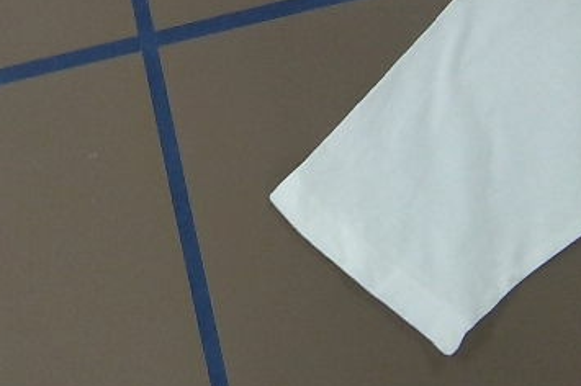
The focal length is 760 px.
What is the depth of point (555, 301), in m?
0.42
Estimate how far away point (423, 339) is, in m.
0.43
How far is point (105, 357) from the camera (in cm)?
43.4
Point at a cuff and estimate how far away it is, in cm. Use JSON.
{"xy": [372, 275], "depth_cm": 43.2}
